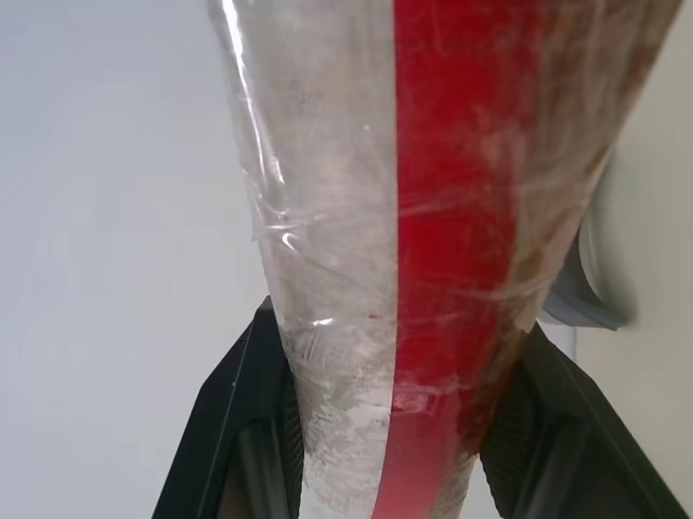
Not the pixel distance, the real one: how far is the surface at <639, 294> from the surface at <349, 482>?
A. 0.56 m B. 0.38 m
B
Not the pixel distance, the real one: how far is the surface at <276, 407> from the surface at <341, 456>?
0.02 m
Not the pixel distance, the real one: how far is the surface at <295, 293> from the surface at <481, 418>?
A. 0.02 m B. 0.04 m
B
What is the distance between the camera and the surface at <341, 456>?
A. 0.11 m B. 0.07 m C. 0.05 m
B
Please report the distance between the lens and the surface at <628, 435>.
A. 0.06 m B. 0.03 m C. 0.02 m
A
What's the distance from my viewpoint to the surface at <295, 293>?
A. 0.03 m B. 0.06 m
B
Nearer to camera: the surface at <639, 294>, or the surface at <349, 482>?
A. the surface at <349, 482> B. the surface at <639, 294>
A
